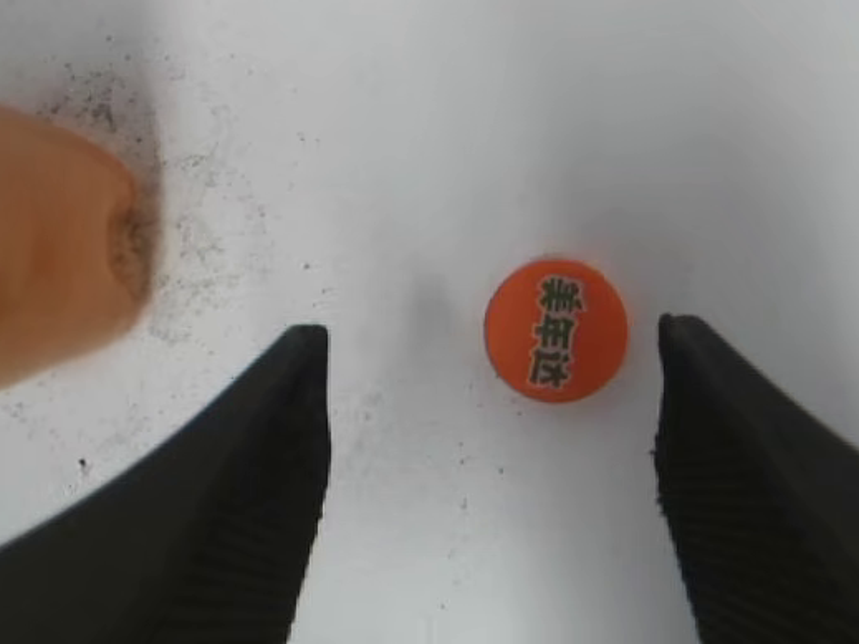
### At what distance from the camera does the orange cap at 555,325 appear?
15.6 centimeters

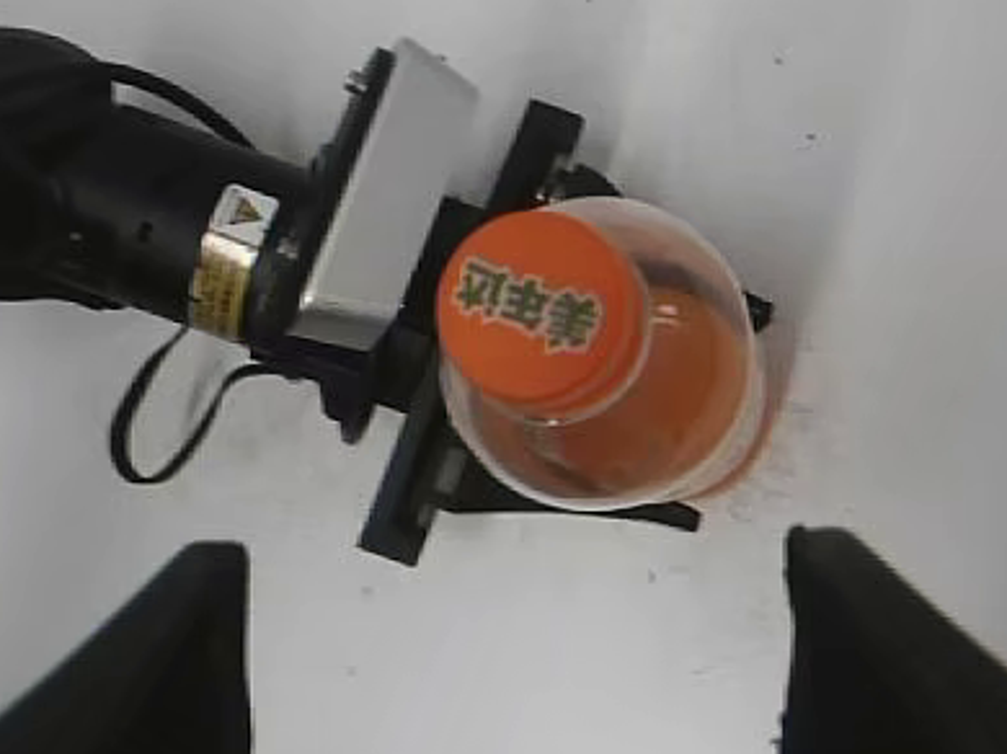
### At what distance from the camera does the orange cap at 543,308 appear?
18.2 centimeters

